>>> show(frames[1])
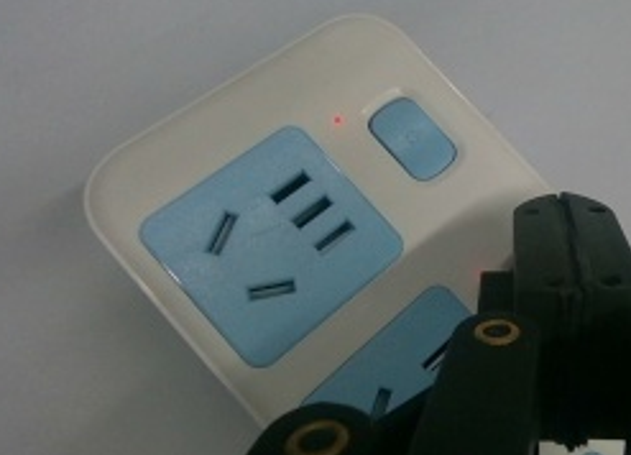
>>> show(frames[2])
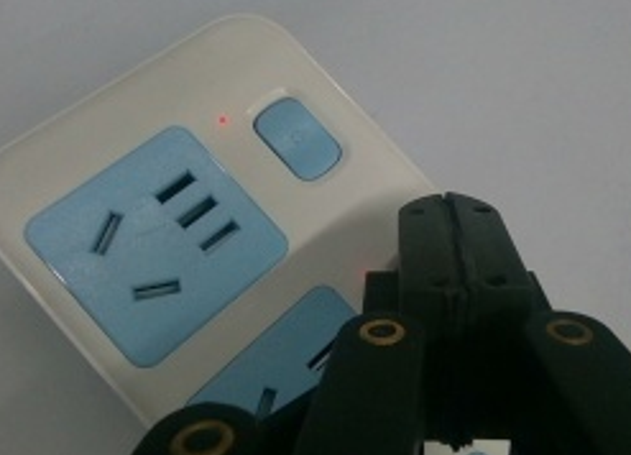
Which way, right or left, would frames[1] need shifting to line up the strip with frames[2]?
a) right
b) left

b)

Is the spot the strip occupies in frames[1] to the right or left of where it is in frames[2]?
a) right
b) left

a)

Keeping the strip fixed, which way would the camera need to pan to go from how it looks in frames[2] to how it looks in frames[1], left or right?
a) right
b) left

b)

